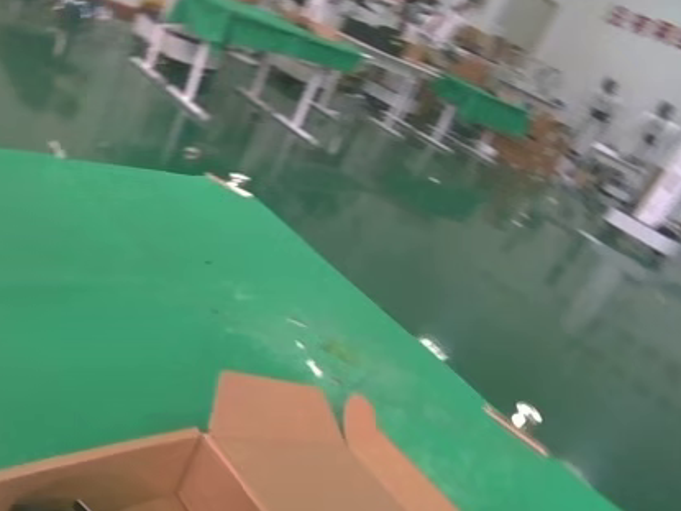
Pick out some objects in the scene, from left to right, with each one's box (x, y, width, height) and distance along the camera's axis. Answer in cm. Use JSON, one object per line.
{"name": "green covered table", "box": [423, 76, 107, 72], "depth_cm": 540.5}
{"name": "white robot", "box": [574, 77, 50, 79], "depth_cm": 496.4}
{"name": "white robot", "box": [630, 102, 51, 64], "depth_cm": 475.2}

